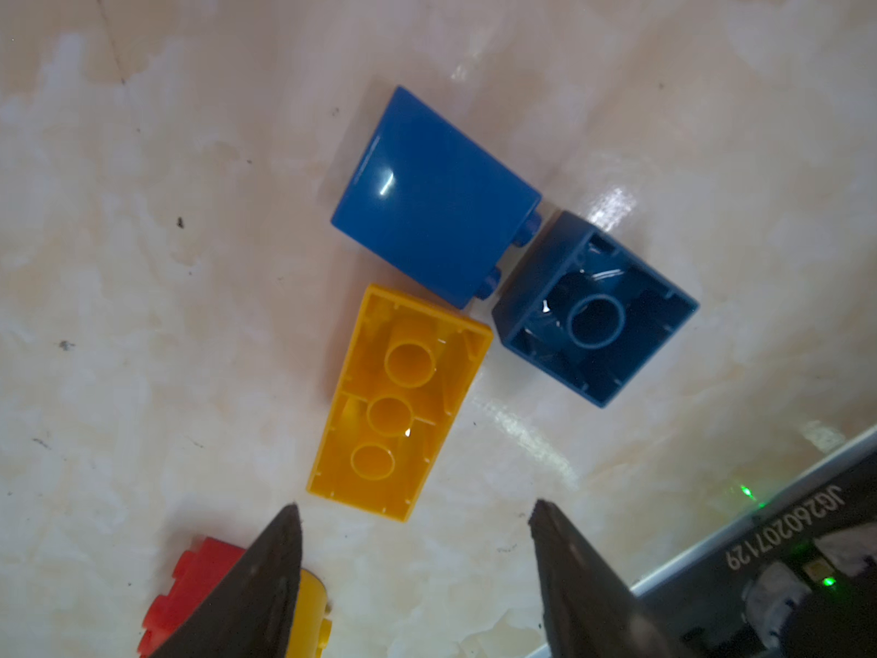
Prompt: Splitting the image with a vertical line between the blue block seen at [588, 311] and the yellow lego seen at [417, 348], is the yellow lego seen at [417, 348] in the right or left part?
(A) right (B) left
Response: B

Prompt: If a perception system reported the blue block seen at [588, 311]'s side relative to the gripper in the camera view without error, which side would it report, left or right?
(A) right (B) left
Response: A

